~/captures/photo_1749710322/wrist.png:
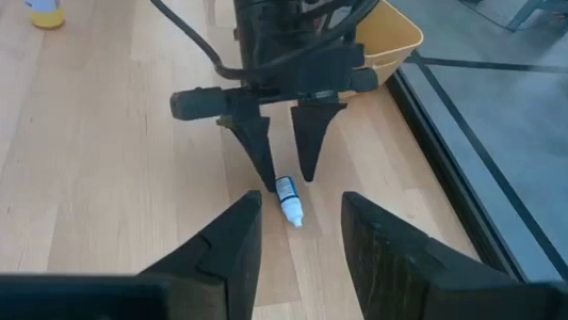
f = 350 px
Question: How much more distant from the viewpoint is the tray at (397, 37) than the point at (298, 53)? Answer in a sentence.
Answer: From the camera, the tray at (397, 37) is more distant than the point at (298, 53) by 21.0 centimeters.

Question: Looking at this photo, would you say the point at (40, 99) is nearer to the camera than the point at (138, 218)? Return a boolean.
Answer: false

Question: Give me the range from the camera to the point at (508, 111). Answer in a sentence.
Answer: The distance between the lens and the point at (508, 111) is 215.9 centimeters.

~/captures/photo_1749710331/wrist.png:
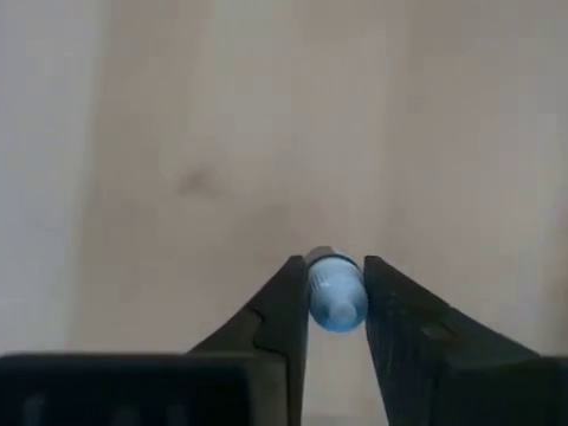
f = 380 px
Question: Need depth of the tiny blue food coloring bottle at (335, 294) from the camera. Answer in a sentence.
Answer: The camera sees the tiny blue food coloring bottle at (335, 294) at a depth of 9.1 centimeters.

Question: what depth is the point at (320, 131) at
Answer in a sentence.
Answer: The point at (320, 131) appears at a camera distance of 18.6 centimeters.

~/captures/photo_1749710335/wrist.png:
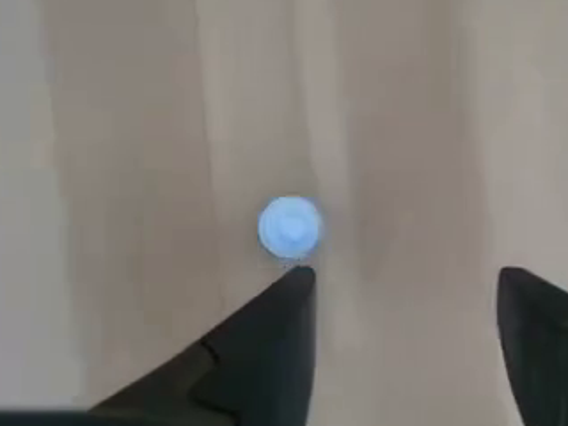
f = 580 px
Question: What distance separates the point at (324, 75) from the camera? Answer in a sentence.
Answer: The camera sees the point at (324, 75) at a depth of 19.3 centimeters.

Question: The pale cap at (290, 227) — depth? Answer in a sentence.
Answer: From the lens, the pale cap at (290, 227) is about 19.3 centimeters away.

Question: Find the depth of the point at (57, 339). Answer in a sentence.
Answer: The z-distance from the camera to the point at (57, 339) is 19.1 centimeters.

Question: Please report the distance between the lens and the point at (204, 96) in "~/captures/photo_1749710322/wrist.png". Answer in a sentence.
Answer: The distance from the camera to the point at (204, 96) in "~/captures/photo_1749710322/wrist.png" is 25.1 centimeters.

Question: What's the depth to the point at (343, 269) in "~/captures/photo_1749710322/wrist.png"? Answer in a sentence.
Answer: Looking through the camera, the point at (343, 269) in "~/captures/photo_1749710322/wrist.png" is about 30.6 centimeters away.

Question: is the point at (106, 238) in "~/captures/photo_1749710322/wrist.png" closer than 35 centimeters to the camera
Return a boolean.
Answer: true

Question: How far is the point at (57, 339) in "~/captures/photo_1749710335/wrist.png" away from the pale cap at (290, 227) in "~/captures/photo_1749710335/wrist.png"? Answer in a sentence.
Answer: As the crow flies, the point at (57, 339) in "~/captures/photo_1749710335/wrist.png" to the pale cap at (290, 227) in "~/captures/photo_1749710335/wrist.png" is 8.2 centimeters.

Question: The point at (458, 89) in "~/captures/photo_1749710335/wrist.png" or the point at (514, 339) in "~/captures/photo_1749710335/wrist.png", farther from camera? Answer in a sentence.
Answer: Between the point at (458, 89) in "~/captures/photo_1749710335/wrist.png" and the point at (514, 339) in "~/captures/photo_1749710335/wrist.png", the one lying at greater depth is the point at (458, 89) in "~/captures/photo_1749710335/wrist.png".

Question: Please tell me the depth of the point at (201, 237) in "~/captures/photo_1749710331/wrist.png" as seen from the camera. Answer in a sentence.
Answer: Along the camera's viewing axis, the point at (201, 237) in "~/captures/photo_1749710331/wrist.png" is 18.2 centimeters out.

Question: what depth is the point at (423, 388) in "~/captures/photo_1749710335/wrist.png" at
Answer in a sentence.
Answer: Measured from the camera, the point at (423, 388) in "~/captures/photo_1749710335/wrist.png" is 20.0 centimeters away.

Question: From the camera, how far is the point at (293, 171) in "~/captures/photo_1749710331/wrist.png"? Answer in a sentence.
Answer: The depth of the point at (293, 171) in "~/captures/photo_1749710331/wrist.png" is 18.5 centimeters.

